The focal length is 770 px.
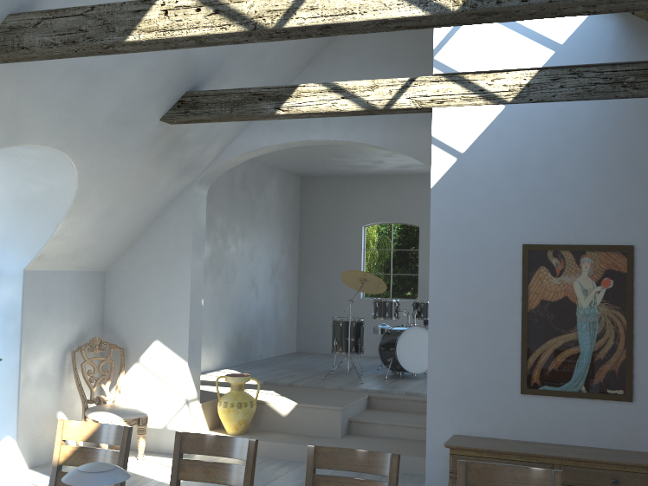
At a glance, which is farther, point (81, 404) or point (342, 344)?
point (342, 344)

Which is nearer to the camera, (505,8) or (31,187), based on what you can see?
(505,8)

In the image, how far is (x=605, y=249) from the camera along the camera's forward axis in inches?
203

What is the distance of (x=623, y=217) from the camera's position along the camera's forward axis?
5138mm

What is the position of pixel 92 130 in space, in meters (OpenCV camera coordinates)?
(-1.79, -0.87, 6.02)

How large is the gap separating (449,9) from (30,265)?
4.90 m

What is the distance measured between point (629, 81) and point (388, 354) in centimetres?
557

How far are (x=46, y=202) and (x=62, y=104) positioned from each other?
1467 mm

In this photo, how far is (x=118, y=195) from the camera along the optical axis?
7.06 meters

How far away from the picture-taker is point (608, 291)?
515cm

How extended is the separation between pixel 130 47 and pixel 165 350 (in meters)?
4.14

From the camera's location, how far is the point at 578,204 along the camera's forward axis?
525cm

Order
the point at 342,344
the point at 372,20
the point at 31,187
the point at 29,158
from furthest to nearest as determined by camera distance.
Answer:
the point at 342,344, the point at 31,187, the point at 29,158, the point at 372,20

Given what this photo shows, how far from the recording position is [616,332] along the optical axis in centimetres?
512

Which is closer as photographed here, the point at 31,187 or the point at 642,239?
the point at 642,239

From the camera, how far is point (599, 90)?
5244mm

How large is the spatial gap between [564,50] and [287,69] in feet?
9.15

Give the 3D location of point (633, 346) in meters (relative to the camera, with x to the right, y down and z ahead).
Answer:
(2.08, 0.69, 5.08)

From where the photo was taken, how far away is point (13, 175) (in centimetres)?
658

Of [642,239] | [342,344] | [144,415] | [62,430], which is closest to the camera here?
[62,430]

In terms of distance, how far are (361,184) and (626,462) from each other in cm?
831

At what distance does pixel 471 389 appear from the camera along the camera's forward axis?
5.46 meters

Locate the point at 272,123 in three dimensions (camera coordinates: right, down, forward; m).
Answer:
(-0.50, -1.17, 7.52)
